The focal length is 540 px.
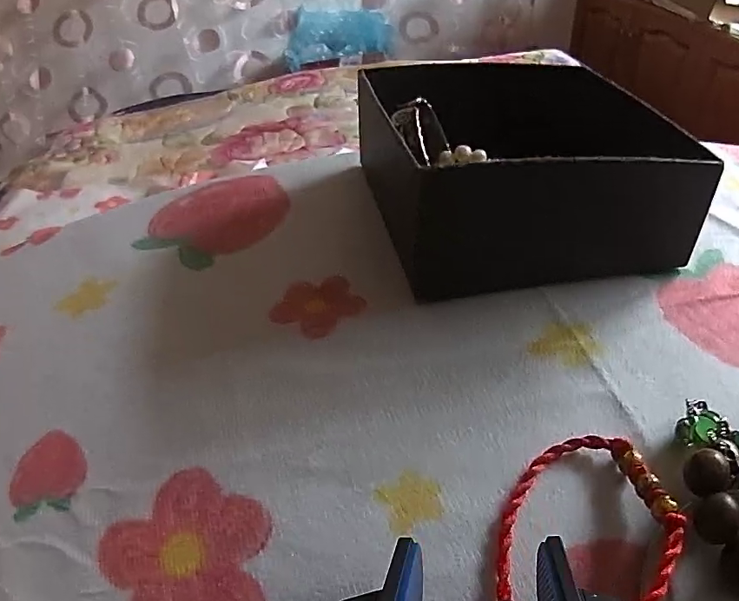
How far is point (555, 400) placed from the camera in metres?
0.159

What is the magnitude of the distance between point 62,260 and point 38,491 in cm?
14.6

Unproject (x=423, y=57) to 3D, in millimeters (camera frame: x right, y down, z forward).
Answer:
(164, -969, 1960)

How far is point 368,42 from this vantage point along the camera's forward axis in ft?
5.929

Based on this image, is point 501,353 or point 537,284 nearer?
point 501,353

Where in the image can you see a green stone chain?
[717, 434]

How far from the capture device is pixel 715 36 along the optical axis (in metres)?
1.272

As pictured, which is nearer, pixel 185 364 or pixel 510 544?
pixel 510 544

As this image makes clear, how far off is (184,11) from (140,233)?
181.9cm

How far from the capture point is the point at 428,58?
1.961m

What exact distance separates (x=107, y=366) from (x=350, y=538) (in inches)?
4.75

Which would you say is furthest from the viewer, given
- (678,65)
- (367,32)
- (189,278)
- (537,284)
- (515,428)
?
(367,32)

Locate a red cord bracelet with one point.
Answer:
(570, 525)

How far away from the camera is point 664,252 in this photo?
202mm

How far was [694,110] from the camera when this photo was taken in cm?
144.1

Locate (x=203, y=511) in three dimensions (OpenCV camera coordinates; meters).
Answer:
(-0.050, 0.057, 0.139)

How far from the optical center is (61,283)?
240 millimetres

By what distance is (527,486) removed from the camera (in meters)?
0.135

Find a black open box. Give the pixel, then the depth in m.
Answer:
(552, 213), 0.180 m

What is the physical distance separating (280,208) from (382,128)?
0.074 meters
